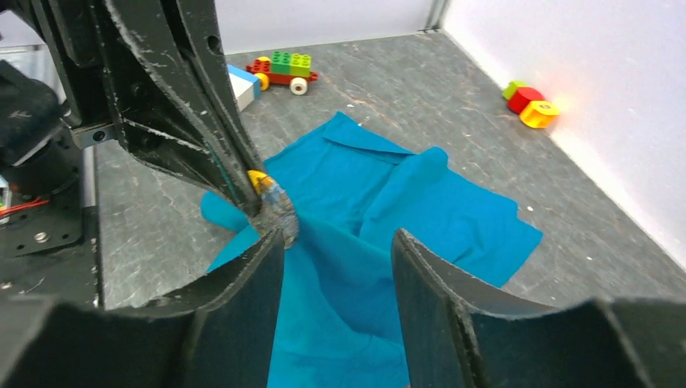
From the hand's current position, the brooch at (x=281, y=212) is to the left.
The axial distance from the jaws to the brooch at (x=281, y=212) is 17 mm.
